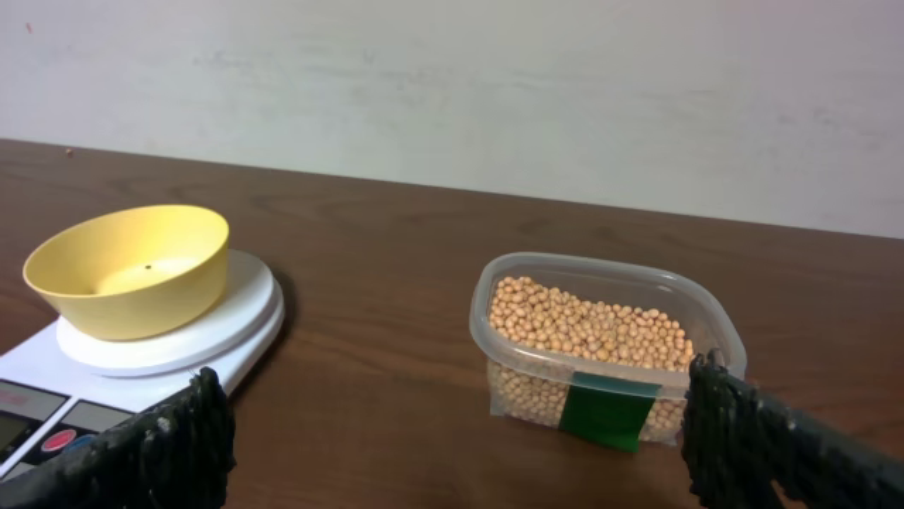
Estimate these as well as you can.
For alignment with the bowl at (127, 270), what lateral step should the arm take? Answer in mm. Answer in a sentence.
The lateral shift required before the jaws line up with the bowl at (127, 270) is 237 mm to the left.
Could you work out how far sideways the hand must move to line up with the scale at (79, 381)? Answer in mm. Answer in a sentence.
Compared with the fingertips, the scale at (79, 381) sits off to the side by 228 mm to the left.
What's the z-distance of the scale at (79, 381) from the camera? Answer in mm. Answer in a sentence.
In camera coordinates, the scale at (79, 381) has a depth of 279 mm.
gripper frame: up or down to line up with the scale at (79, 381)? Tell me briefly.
Move the gripper down.
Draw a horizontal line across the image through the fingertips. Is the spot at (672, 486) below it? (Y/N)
Y.
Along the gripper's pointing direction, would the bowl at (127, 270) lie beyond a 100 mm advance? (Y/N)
Y
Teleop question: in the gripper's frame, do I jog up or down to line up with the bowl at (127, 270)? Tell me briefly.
Move the gripper down.
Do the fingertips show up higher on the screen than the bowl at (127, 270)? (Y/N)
N.
